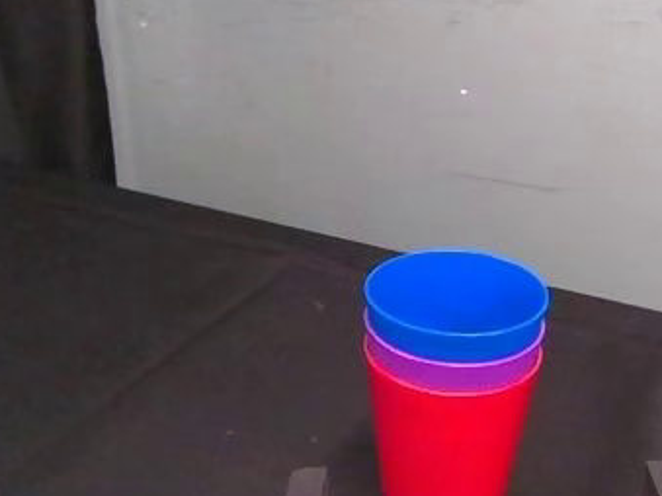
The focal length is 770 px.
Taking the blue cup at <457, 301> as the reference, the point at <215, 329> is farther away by 15cm.
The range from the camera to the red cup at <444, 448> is 27cm.
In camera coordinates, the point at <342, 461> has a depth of 34cm.
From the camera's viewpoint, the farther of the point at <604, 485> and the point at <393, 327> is the point at <604, 485>.
